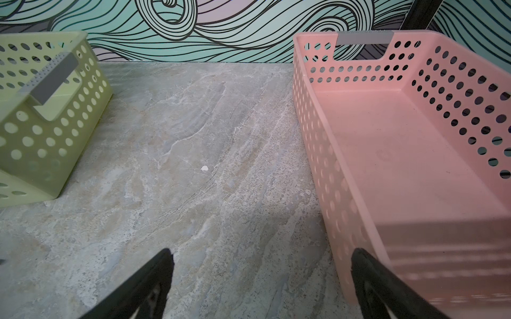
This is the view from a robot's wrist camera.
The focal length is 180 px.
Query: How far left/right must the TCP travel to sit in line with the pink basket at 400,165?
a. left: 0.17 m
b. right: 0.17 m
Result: b
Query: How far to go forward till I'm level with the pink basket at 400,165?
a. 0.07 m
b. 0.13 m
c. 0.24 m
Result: b
